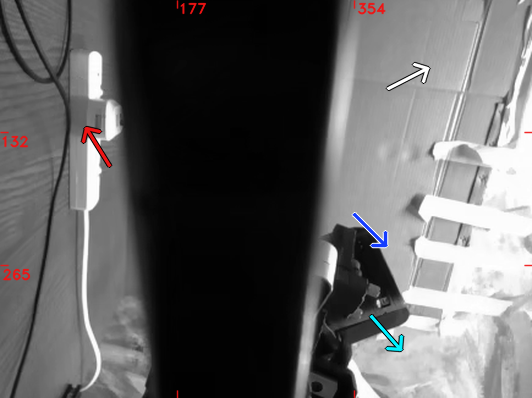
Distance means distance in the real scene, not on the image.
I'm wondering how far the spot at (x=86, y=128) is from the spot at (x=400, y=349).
Approximately 108.1 centimeters.
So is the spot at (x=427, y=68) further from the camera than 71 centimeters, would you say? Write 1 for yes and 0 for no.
1
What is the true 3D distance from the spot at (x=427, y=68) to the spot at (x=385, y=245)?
Roughly 44.6 centimeters.
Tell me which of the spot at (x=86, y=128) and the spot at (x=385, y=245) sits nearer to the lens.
The spot at (x=86, y=128) is nearer.
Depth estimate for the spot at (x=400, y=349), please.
About 119.1 centimeters.
